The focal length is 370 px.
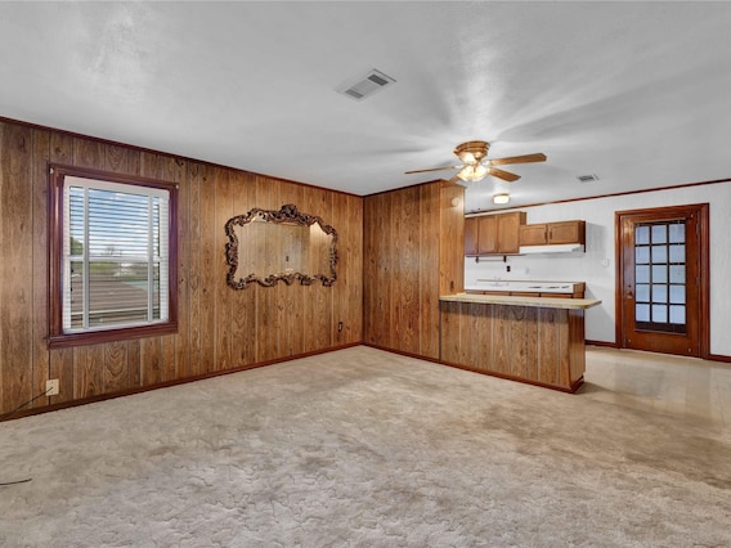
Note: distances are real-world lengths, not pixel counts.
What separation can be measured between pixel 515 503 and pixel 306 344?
3.56 metres

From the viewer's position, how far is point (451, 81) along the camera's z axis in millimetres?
2369

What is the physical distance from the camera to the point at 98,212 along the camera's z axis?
3.37m

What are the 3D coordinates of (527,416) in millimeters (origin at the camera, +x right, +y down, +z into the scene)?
(1346, 1190, 3108)

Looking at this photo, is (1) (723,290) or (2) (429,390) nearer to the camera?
(2) (429,390)

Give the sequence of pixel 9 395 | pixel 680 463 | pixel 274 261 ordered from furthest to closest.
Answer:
pixel 274 261 > pixel 9 395 > pixel 680 463

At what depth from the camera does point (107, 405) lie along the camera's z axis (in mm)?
3226

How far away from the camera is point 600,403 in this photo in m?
3.43

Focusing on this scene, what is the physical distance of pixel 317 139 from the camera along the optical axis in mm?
3410

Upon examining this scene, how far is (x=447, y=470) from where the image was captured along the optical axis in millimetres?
2259

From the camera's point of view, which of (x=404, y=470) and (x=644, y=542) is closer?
(x=644, y=542)

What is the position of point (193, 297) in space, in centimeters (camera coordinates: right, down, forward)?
(-190, 26, 400)

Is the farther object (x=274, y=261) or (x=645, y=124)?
(x=274, y=261)

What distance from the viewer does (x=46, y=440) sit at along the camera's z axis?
2.57 meters

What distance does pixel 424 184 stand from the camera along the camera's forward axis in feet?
16.7

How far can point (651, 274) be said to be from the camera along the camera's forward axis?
552 cm

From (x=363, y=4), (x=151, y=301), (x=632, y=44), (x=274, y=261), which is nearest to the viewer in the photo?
(x=363, y=4)

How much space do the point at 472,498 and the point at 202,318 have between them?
3.25 meters

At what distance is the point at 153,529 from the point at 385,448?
1.40 m

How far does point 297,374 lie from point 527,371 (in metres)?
2.54

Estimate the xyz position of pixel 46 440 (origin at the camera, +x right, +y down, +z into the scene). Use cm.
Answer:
(-229, 119, 257)

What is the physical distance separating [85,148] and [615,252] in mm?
6974

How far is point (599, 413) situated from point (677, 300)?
11.0 feet
